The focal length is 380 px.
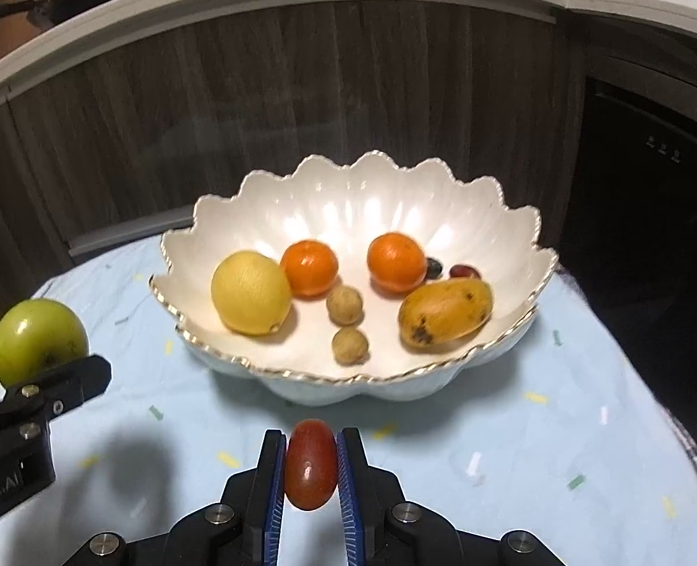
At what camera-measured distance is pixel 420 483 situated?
7.08 inches

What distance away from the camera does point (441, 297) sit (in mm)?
231

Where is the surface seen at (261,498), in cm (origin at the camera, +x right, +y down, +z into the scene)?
(-1.9, 4.8, 7.4)

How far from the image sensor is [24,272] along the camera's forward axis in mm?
590

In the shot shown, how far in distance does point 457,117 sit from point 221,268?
1.712 feet

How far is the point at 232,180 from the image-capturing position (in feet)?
1.981

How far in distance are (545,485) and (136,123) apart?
66.5 centimetres

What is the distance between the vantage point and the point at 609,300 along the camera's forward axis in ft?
1.991

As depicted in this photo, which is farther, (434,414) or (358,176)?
(358,176)

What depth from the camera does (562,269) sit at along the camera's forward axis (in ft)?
1.099

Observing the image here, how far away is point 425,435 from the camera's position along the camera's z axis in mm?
203

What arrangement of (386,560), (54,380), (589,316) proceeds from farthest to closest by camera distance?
(589,316)
(54,380)
(386,560)

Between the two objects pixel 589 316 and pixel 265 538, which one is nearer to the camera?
pixel 265 538

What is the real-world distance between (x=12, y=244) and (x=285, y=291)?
699 millimetres

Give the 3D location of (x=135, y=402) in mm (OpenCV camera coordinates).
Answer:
(-149, 80, 228)

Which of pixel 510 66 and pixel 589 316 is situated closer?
pixel 589 316

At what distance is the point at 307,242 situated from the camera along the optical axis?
0.295 meters

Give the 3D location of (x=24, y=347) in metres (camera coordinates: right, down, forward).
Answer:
(-0.126, 0.020, 0.108)

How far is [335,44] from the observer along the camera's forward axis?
1.640ft

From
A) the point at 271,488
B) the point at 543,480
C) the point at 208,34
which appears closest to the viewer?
the point at 271,488

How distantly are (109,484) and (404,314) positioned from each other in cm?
21.5

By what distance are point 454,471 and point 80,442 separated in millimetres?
243

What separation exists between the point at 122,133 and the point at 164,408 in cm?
49.8
